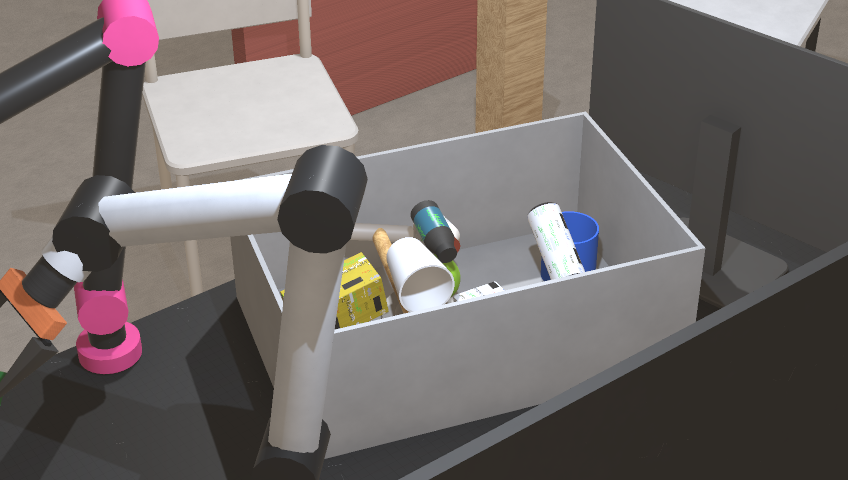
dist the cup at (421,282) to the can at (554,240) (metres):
0.22
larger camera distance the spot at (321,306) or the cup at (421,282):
cup at (421,282)
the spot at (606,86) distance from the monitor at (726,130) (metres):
0.24
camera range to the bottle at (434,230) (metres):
2.15
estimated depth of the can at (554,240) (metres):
2.20
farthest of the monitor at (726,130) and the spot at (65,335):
spot at (65,335)
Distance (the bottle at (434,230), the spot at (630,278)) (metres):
0.31
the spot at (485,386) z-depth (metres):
2.04
